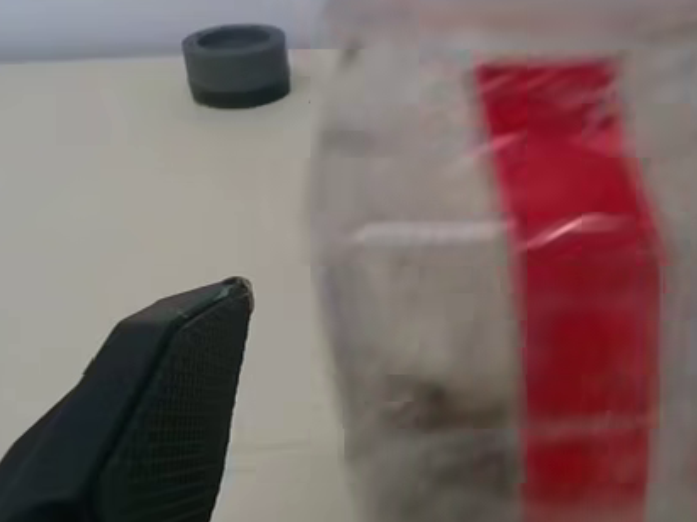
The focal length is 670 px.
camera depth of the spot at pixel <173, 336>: 0.077 metres
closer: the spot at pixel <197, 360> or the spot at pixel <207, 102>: the spot at pixel <197, 360>
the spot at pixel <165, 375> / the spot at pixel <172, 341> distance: 0.004 metres
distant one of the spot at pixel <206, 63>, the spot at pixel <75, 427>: the spot at pixel <206, 63>
